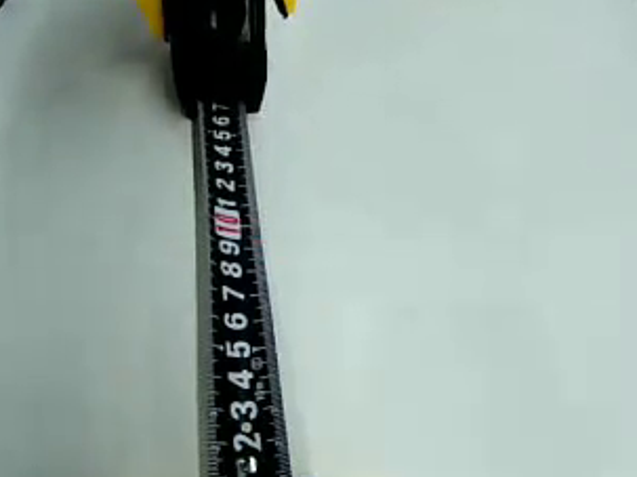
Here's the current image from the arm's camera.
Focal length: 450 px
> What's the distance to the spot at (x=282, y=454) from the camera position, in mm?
Roughly 116 mm from the viewpoint.
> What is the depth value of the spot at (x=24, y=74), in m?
The spot at (x=24, y=74) sits about 0.230 m away.
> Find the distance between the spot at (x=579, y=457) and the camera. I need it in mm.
Looks like 131 mm.
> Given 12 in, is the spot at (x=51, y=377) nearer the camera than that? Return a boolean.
true
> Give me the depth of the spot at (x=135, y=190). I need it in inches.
It's roughly 7.0 in from the lens.
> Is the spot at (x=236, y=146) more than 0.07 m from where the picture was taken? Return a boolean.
true
